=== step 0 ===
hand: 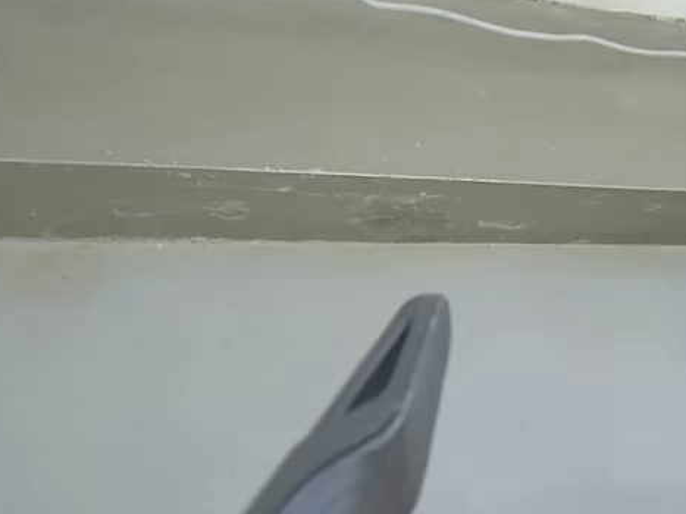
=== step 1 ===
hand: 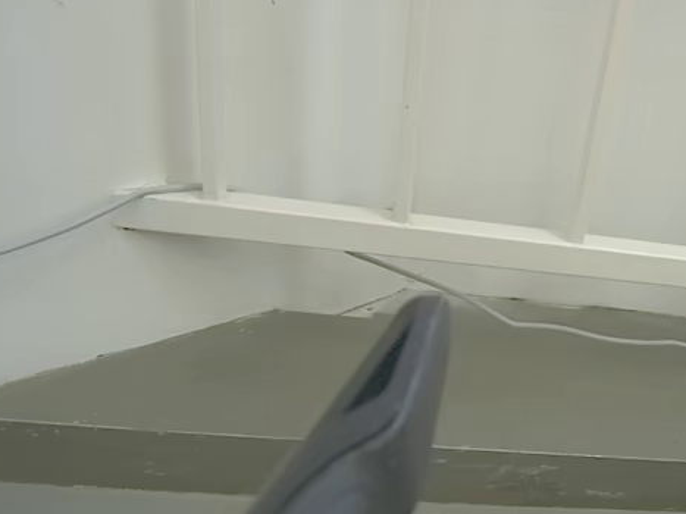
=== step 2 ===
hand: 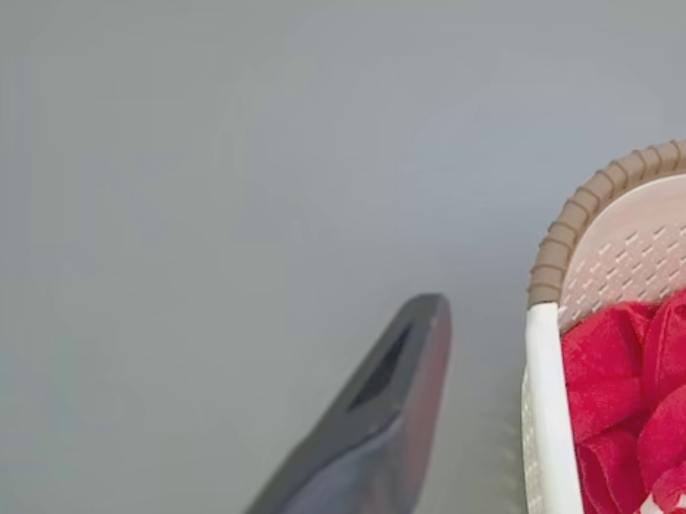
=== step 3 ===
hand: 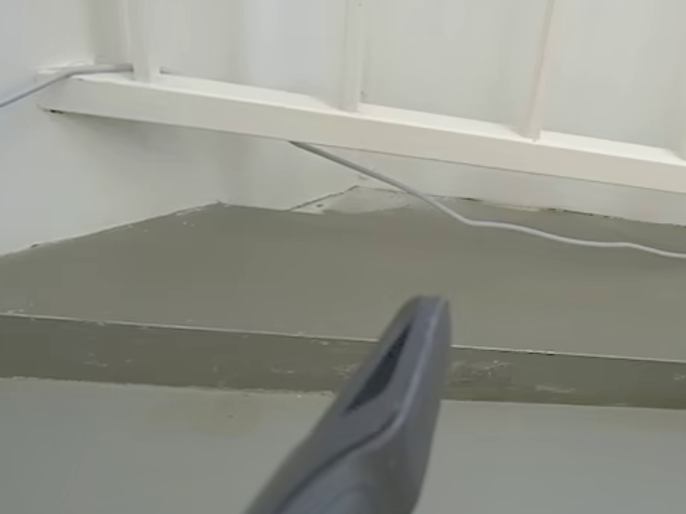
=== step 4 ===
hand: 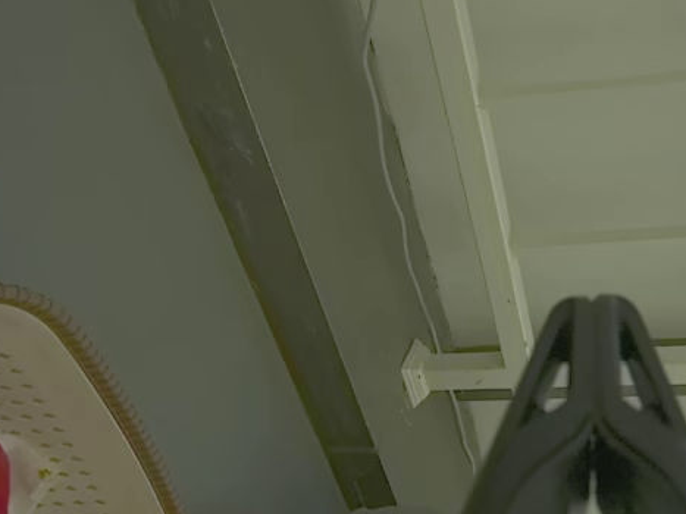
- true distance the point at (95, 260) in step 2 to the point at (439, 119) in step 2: 17.8 cm
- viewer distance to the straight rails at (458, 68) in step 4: 77.3 cm
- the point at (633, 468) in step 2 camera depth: 26.9 cm
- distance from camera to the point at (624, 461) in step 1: 71.4 cm
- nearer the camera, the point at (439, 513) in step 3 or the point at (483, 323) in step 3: the point at (439, 513) in step 3
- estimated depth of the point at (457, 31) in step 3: 83.3 cm
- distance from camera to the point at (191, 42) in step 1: 75.5 cm
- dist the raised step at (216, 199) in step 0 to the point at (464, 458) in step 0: 27.4 cm
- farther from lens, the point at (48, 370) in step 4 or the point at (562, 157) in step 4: the point at (562, 157) in step 4
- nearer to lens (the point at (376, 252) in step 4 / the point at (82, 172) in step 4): the point at (82, 172) in step 4
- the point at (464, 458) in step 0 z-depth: 49.8 cm
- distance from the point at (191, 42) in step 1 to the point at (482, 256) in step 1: 35.0 cm
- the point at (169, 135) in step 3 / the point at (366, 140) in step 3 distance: 24.0 cm
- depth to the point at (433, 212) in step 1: 90.7 cm
